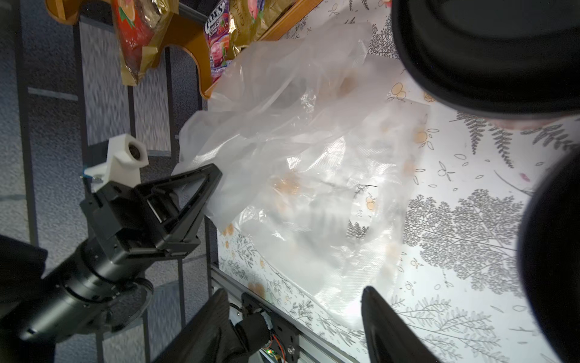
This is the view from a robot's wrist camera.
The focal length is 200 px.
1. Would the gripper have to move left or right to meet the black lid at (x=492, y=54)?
Right
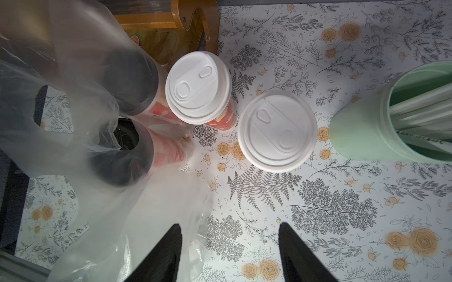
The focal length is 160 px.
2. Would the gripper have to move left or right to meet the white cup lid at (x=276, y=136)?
Right
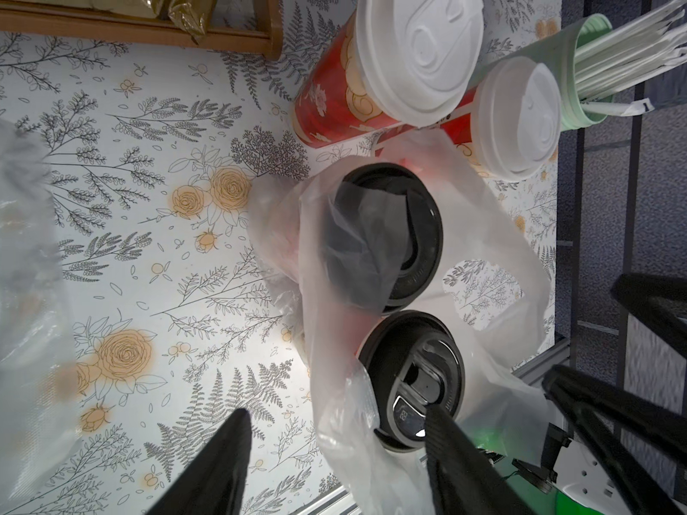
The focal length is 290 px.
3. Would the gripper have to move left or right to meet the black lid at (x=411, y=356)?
Right
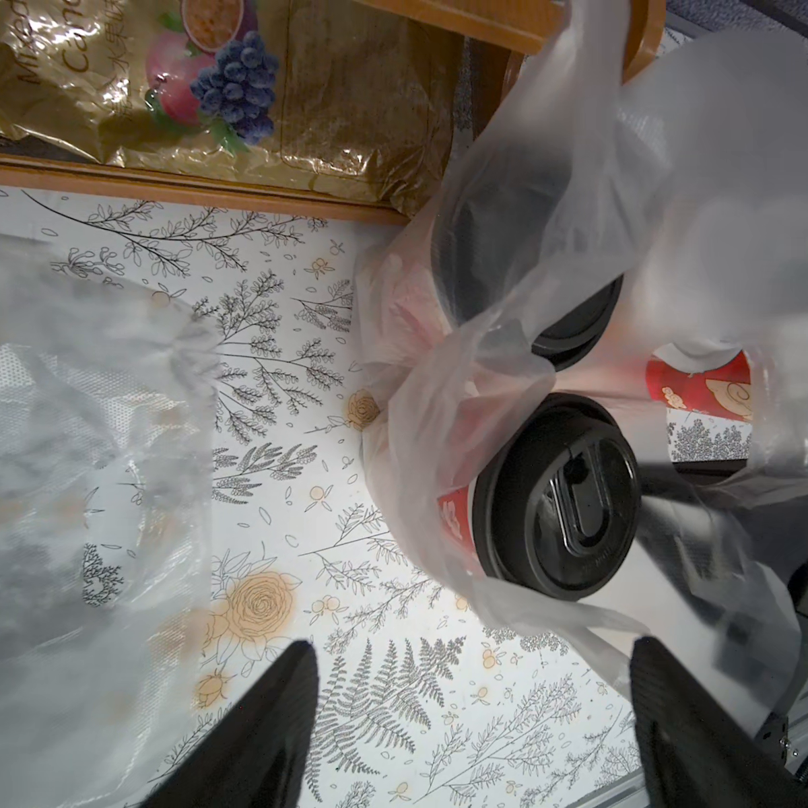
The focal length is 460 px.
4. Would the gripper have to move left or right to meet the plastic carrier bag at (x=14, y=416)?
Left
